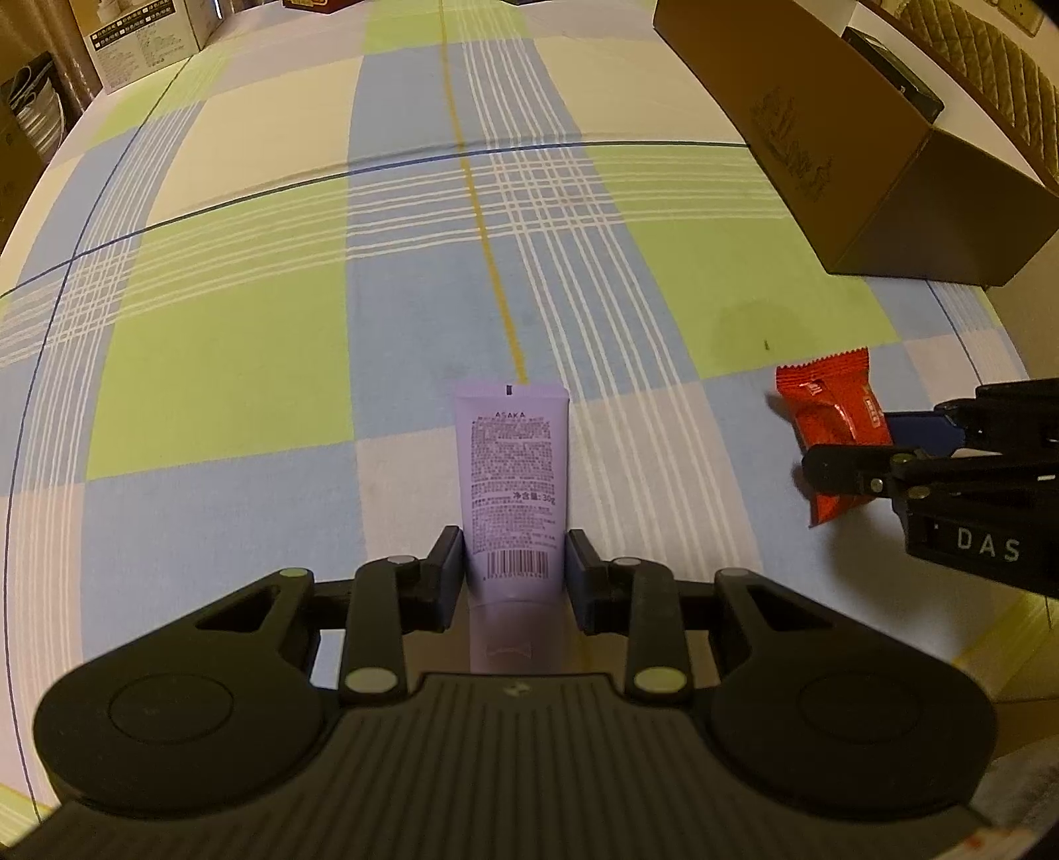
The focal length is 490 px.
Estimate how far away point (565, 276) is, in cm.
22.2
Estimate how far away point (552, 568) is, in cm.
13.9
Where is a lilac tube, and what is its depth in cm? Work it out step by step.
Location: (509, 428)
Opposite edges: (463, 527), (564, 529)
Apparent size = sqrt((564 - 463)**2 + (529 - 527)**2) = 101 px
Actual size ~ 3.1 cm
Depth = focal length * actual size / apparent size = 490 * 3.1 / 101 = 15.0 cm
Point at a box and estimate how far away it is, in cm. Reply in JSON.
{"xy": [887, 192], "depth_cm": 17.2}
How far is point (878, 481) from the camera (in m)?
0.132
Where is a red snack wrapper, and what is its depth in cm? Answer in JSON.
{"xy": [828, 395], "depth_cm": 16.4}
